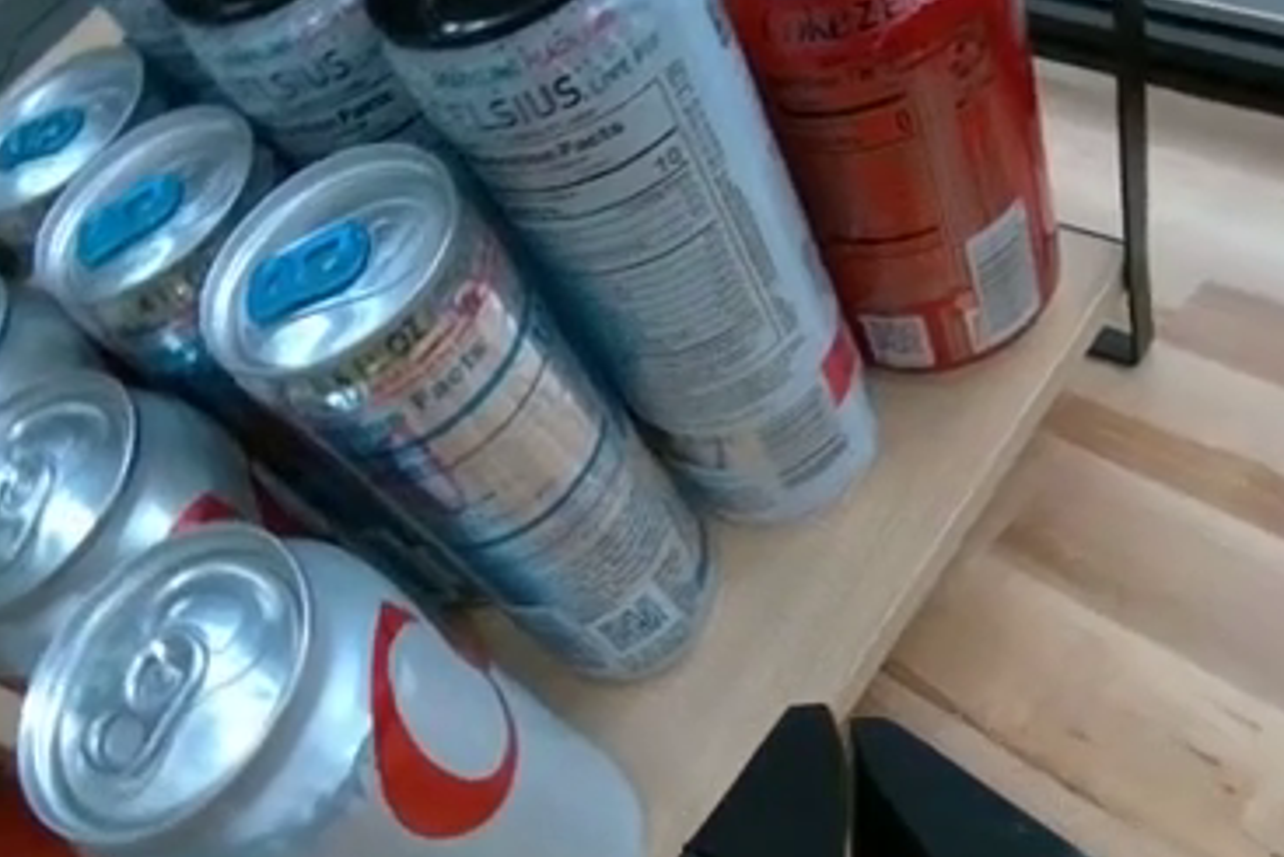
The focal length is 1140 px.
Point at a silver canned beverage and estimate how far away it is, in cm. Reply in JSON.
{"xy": [376, 327], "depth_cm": 18.5}
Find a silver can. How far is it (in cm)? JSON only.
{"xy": [89, 470], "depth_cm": 20.7}
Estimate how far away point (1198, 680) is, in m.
0.294
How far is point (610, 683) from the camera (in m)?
0.296
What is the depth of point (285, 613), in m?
0.179
